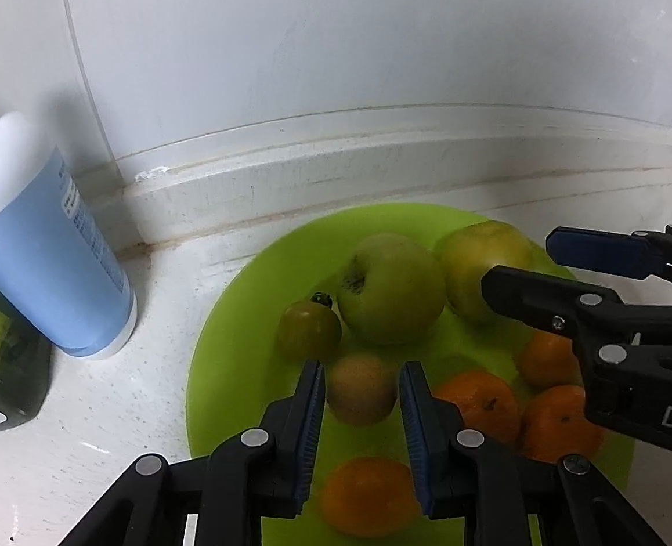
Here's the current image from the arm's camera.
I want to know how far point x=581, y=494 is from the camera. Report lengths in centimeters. 4.9
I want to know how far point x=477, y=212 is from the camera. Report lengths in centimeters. 24.1
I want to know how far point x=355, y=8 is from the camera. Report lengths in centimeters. 15.2
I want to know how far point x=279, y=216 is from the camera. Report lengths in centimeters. 23.2
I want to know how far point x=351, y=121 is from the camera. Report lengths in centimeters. 20.9
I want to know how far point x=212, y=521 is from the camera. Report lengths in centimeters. 5.1
